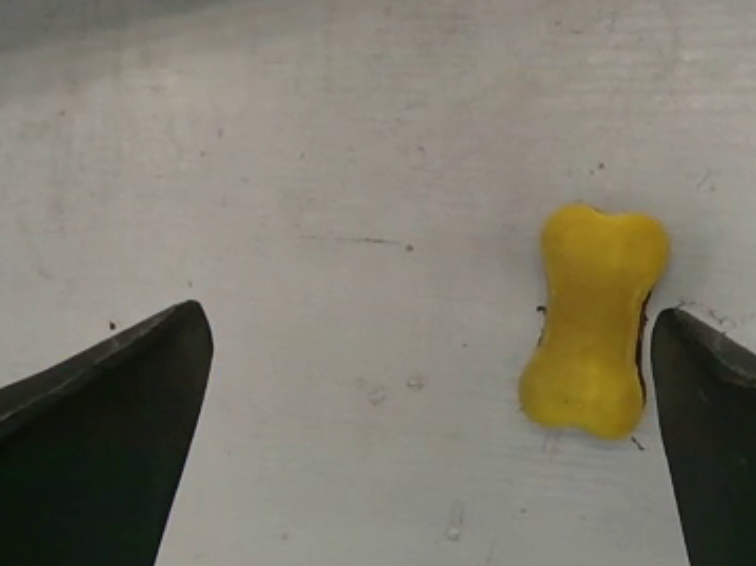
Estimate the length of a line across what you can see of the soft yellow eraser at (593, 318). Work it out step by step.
Physical size ~ 6.8 cm
Edges: (576, 424), (610, 214)
Size in the image = sqrt((610 - 576)**2 + (424 - 214)**2) = 213 px
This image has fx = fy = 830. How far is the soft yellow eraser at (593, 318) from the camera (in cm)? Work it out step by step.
Depth = focal length * physical size / size in the image = 830 * 6.8 / 213 = 26.5 cm
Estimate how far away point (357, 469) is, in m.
0.30
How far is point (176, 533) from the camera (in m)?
0.33
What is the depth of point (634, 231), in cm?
25.6
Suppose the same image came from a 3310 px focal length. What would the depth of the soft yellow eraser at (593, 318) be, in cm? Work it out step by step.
Depth = focal length * physical size / size in the image = 3310 * 6.8 / 213 = 105.7 cm
